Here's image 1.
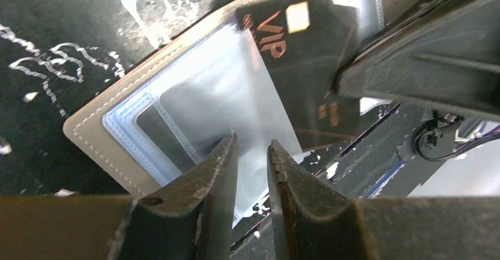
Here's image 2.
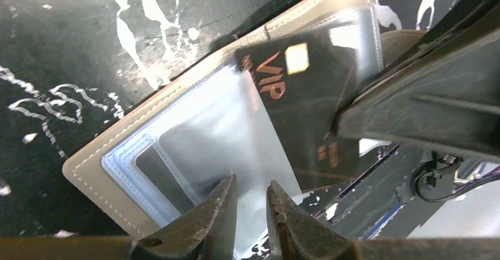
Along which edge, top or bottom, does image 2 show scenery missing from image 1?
top

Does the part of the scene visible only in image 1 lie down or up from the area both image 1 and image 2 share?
down

